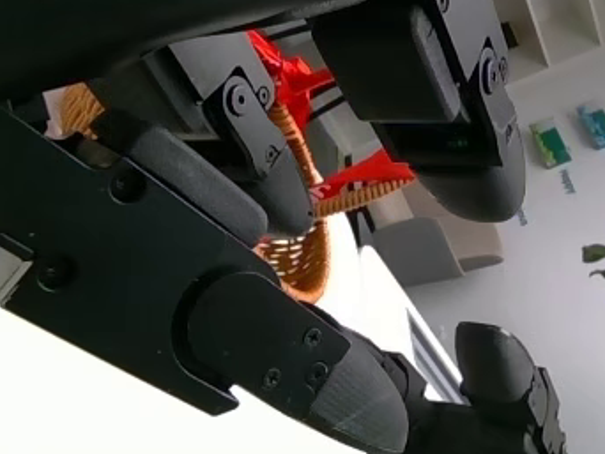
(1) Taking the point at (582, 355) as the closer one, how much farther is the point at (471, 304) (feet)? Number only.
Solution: 1.5
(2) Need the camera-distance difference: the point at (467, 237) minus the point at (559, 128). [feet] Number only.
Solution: -1.8
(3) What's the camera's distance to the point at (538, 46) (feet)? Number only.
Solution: 13.4
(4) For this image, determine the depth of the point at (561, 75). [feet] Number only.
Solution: 13.0
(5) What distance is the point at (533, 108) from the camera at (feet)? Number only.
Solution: 12.8
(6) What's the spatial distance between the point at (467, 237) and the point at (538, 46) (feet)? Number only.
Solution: 5.4
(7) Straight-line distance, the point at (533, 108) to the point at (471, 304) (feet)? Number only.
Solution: 4.3
